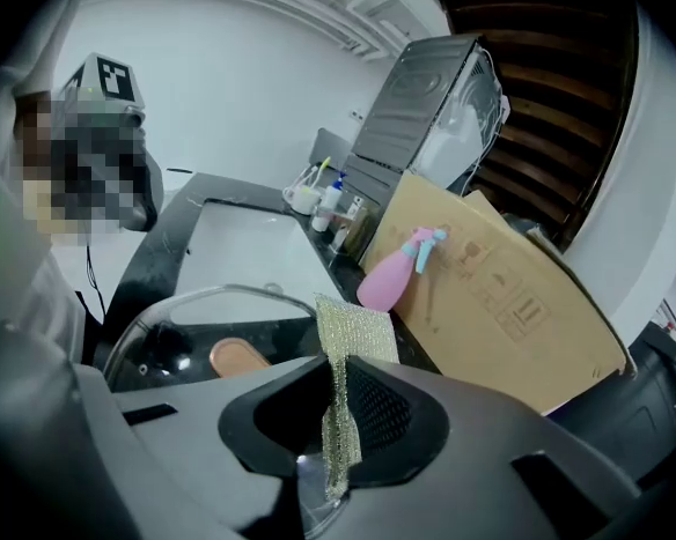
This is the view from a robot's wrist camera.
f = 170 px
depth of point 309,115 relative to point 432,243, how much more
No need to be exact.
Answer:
145 cm
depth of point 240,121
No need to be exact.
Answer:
147 cm
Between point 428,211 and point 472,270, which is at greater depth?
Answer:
Point 428,211
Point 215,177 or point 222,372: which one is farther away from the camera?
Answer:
Point 215,177
